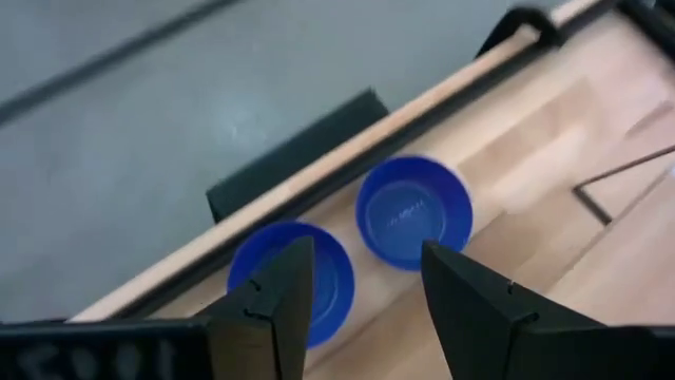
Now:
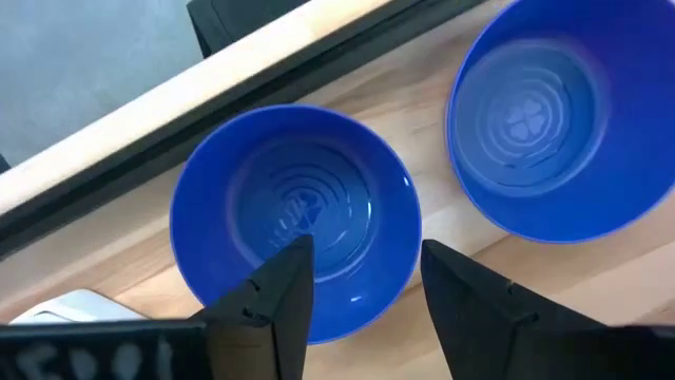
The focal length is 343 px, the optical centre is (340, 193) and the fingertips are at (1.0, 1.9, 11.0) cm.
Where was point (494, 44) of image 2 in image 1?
[377, 186]
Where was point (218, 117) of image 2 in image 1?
[248, 234]
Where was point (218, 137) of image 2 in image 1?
[251, 241]
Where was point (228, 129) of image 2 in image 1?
[255, 237]
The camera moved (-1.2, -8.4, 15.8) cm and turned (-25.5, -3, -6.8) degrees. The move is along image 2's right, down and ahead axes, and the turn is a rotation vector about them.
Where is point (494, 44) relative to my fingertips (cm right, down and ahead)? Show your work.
In image 1: (377, 186)
Lens distortion: small
Corrected for the turn = (377, 186) rotated by (25.5, 3, 6.8) degrees = (412, 27)
Shift in x = 412 - 494 = -82 px
Pixels from centre = 412 - 340 = 72 px
Depth = (focal length · move right - pixels from centre · move ahead) / shift = (343 · (-1.2) - 72 · 15.8) / (-82) = (-411.6 - 1137.6) / (-82) = -1549.2 / (-82) = 18.9 cm
Right of the camera = (x - centre x) · depth / focal length = (494 - 340) · 18.9 / 343 = 8.5 cm
Down from the camera = (y - centre y) · depth / focal length = (44 - 193) · 18.9 / 343 = -8.2 cm
From the fingertips = (right, down, depth) - fingertips = (8.5, -8.2, 18.9) - (1.0, 1.9, 11.0) = (7.5, -10.1, 7.9) cm
Would closing now pinch that exact spot? no
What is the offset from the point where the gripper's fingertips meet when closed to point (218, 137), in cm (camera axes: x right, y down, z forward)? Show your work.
In image 1: (251, 241)
Lens distortion: small
Corrected for the turn = (251, 241) rotated by (25.5, 3, 6.8) degrees = (271, 75)
Shift in y = 75 - 137 = -62 px
Pixels from centre = 75 - 193 = -118 px
Depth = (focal length · move down - pixels from centre · move ahead) / shift = (343 · (-8.4) - (-118) · 15.8) / (-62) = (-2881.2 - (-1864.4)) / (-62) = -1016.8 / (-62) = 16.4 cm
Right of the camera = (x - centre x) · depth / focal length = (218 - 340) · 16.4 / 343 = -5.8 cm
Down from the camera = (y - centre y) · depth / focal length = (137 - 193) · 16.4 / 343 = -2.7 cm
From the fingertips = (right, down, depth) - fingertips = (-5.8, -2.7, 16.4) - (1.0, 1.9, 11.0) = (-6.8, -4.6, 5.4) cm
Would closing now pinch that exact spot? no
